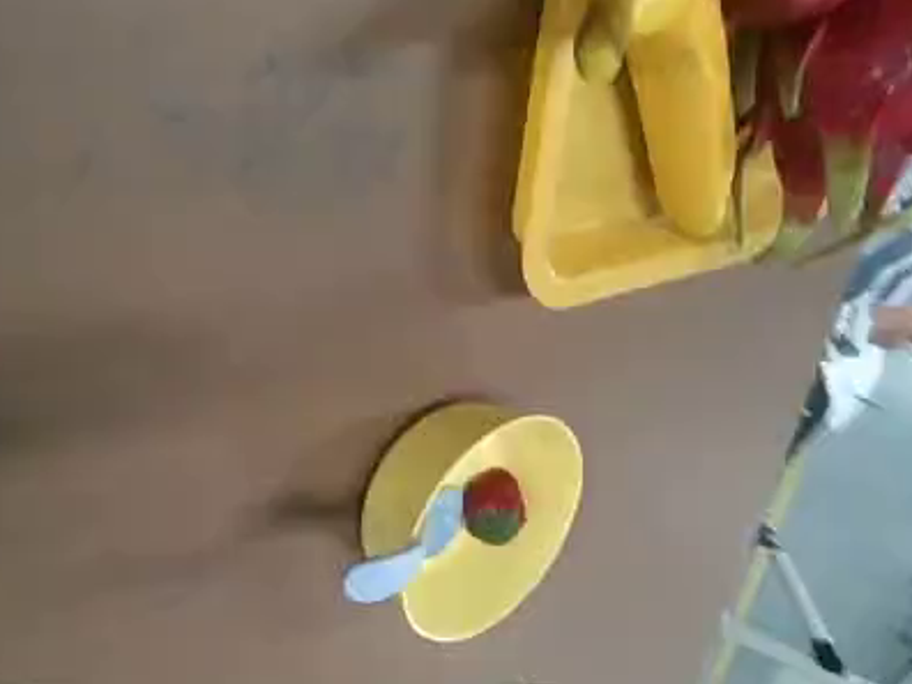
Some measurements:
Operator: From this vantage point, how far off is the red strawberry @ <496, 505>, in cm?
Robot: 44.3 centimeters.
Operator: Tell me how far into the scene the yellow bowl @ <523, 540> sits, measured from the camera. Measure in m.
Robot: 0.458 meters.
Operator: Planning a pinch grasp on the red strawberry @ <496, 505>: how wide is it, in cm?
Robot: 3.2 centimeters.
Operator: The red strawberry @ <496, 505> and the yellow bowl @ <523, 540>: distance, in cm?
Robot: 3.0 centimeters.
